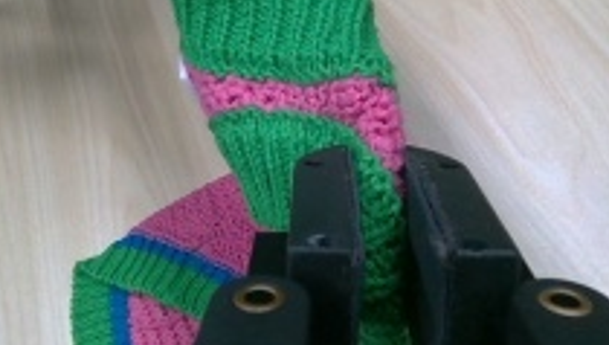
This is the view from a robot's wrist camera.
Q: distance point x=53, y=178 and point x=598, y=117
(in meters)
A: 0.249m or so.
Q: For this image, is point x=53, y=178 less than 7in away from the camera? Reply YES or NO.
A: NO
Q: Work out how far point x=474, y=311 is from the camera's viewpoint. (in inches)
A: It's roughly 2.9in from the lens.
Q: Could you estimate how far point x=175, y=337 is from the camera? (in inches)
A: It's about 8.7in away.
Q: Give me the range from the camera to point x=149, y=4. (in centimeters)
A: The camera is 35.7cm from point x=149, y=4.
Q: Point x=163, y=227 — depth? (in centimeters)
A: Estimated at 24.7cm.
